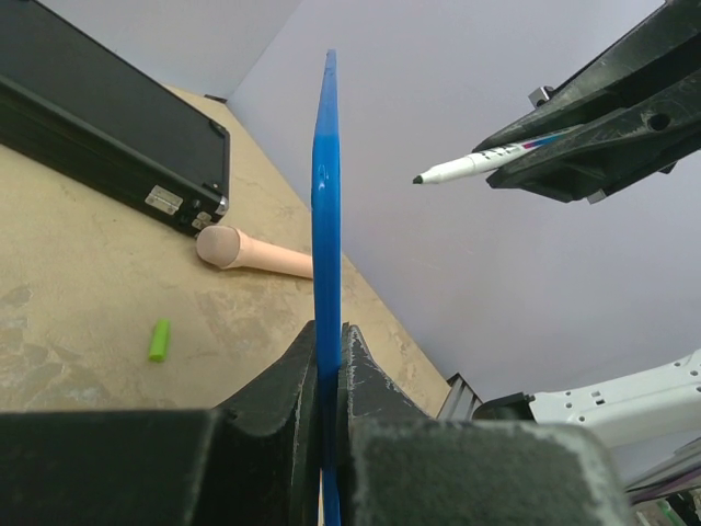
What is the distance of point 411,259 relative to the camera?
0.785 metres

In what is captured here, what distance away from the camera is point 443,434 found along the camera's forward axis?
1.56 inches

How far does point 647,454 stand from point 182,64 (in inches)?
39.85

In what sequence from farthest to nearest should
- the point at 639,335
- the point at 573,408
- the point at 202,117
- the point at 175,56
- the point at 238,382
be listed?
the point at 175,56 > the point at 639,335 > the point at 202,117 > the point at 573,408 > the point at 238,382

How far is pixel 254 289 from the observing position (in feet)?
1.708

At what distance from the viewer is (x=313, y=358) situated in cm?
10.6

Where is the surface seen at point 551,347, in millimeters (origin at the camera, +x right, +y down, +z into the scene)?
(322, 135, 705)

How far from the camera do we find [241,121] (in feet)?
2.961

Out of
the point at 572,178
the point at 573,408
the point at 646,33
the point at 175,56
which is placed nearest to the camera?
the point at 646,33

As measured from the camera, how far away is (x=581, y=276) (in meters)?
0.678

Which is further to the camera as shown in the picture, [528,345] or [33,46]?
[528,345]

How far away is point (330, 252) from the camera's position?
0.095 m

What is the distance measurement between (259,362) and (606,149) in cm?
35.9

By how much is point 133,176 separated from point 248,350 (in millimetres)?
213

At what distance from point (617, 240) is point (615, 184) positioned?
478 millimetres

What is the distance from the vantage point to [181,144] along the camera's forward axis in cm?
50.0

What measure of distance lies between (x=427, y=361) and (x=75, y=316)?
0.559 metres

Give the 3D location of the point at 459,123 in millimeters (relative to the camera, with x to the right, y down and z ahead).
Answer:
(174, -245, 729)

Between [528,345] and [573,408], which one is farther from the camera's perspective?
[528,345]

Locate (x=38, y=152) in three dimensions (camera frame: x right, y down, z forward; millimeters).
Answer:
(-301, -107, 398)

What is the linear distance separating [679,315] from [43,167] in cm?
83.2

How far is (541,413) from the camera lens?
0.445m

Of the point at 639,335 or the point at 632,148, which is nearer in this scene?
the point at 632,148
